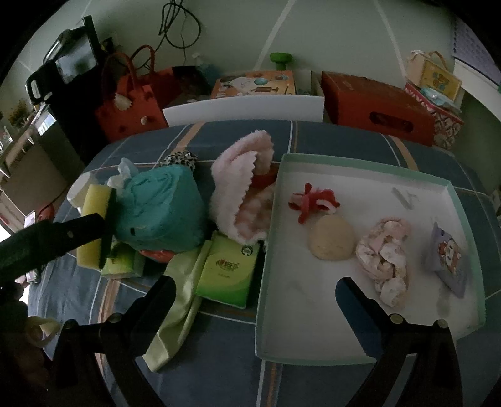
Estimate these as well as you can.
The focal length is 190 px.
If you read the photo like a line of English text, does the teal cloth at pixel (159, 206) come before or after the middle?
before
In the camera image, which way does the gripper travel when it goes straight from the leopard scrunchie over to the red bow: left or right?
right
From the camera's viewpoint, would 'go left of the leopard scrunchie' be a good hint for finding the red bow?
no
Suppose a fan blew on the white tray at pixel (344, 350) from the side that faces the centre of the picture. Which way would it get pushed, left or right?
right
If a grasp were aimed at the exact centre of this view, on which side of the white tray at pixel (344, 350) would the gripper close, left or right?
left
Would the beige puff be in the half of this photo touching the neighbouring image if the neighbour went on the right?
yes
